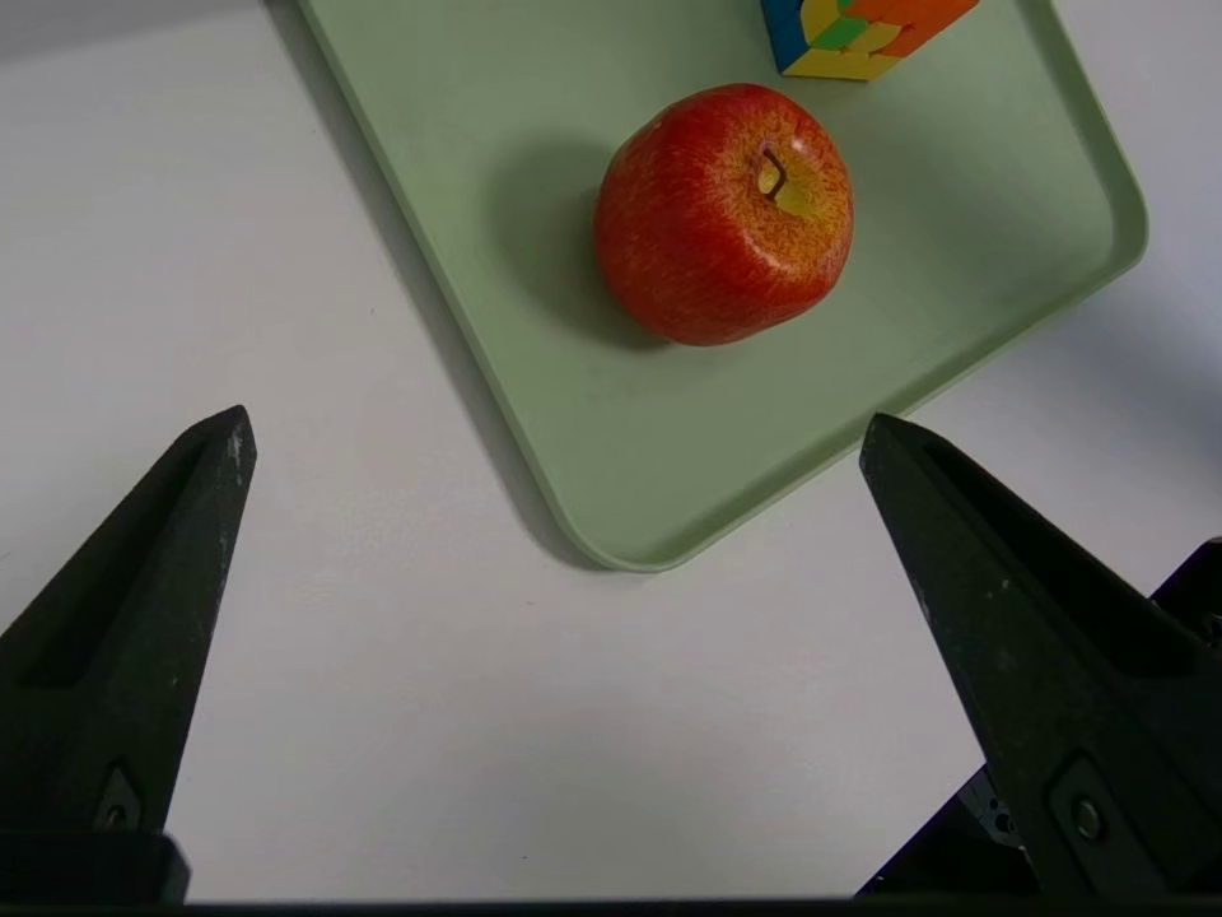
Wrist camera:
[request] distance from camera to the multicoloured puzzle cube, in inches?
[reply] Roughly 12.8 inches
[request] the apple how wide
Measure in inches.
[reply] Roughly 3.2 inches
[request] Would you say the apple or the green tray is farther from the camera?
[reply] The green tray
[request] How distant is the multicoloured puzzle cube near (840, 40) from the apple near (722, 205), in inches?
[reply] Roughly 6.1 inches
